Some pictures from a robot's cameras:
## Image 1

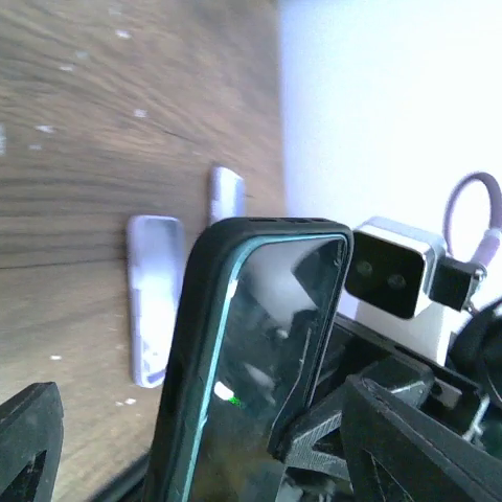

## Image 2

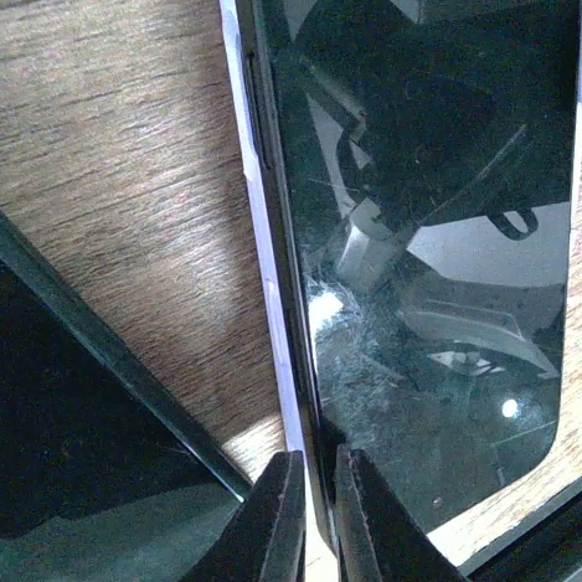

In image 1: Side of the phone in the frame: left.
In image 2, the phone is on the right.
